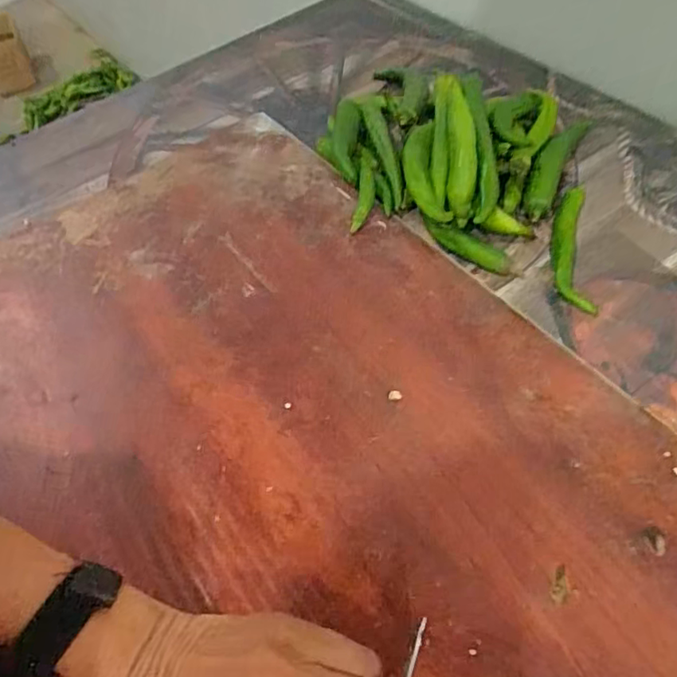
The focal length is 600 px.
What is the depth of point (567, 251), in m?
0.477
